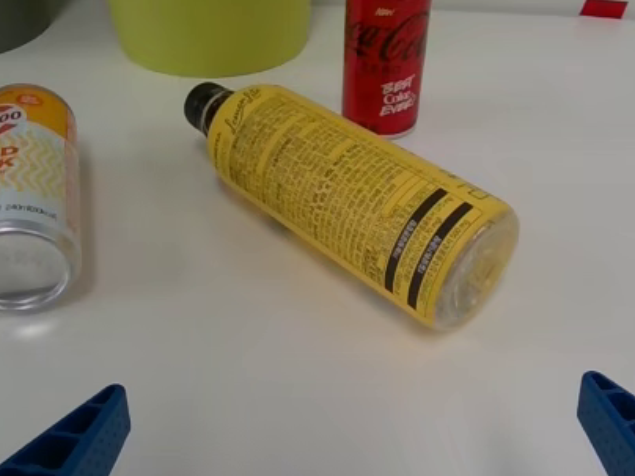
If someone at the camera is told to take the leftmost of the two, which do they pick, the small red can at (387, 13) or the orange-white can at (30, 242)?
the orange-white can

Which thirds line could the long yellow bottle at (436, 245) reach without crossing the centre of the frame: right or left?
right

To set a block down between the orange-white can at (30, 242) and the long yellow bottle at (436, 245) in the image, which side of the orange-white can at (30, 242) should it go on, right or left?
right

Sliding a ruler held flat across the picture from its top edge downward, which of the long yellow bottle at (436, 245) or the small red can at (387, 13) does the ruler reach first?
the small red can

